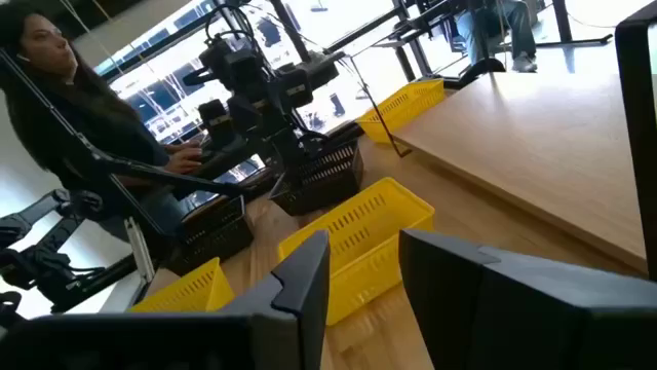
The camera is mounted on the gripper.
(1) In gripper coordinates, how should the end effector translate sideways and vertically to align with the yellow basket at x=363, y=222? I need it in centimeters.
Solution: You'd move 2.5cm right and 12.8cm down.
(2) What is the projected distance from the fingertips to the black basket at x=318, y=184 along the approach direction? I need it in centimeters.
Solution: 39.9cm in the pointing direction.
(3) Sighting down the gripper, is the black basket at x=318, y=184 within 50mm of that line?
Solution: no
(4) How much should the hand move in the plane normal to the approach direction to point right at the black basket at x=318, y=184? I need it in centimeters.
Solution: Move the gripper 3.5cm left and 12.7cm down.
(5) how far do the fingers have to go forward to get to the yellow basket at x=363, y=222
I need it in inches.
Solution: About 10.6in, forward only.
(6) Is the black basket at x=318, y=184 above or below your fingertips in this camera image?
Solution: In the camera image, the black basket at x=318, y=184 is above the fingertips.
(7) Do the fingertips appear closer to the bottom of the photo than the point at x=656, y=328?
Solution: No.
